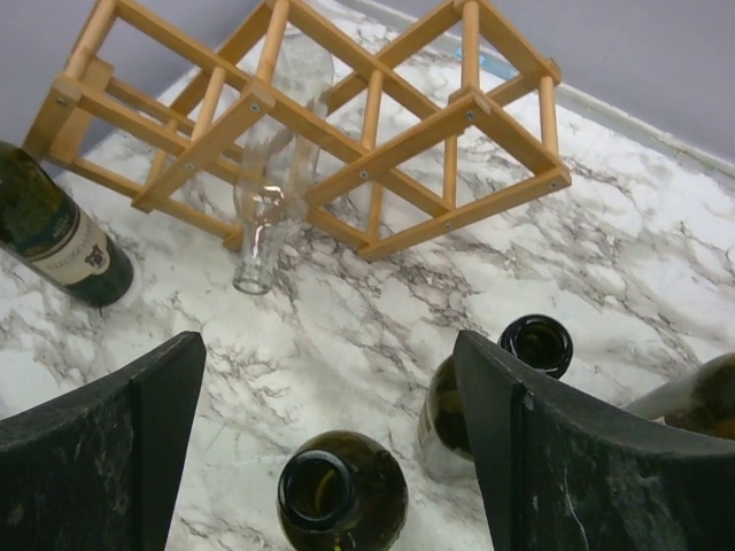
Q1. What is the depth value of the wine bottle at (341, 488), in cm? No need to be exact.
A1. ~18 cm.

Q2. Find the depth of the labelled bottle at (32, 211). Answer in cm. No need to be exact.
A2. ~40 cm.

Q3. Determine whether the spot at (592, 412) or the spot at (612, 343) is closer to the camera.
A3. The spot at (592, 412).

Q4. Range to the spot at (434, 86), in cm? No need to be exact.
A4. ~67 cm.

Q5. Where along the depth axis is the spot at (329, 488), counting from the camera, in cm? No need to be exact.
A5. ~19 cm.

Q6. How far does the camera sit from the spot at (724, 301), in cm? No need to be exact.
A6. ~52 cm.

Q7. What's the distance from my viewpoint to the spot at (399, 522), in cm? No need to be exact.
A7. ~27 cm.

